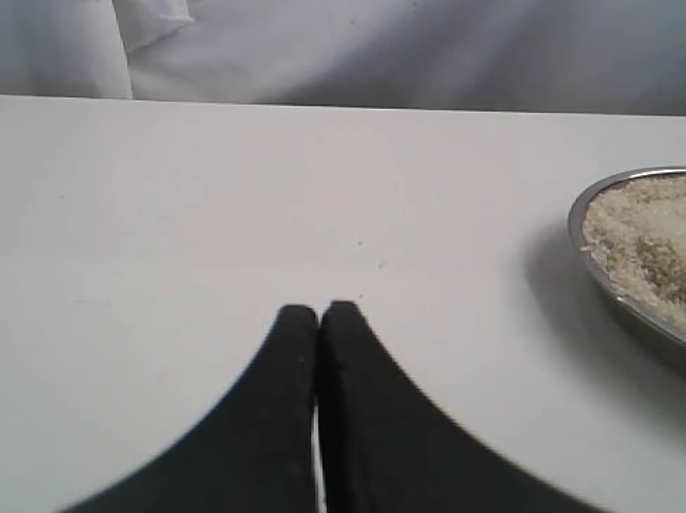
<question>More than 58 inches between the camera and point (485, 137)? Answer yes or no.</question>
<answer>no</answer>
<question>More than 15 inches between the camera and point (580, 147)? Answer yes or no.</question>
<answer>yes</answer>
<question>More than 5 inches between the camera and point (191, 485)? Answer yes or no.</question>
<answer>no</answer>
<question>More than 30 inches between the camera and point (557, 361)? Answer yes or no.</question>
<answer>no</answer>
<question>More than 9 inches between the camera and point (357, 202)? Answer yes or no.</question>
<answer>yes</answer>
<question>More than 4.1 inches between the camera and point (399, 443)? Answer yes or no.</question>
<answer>no</answer>
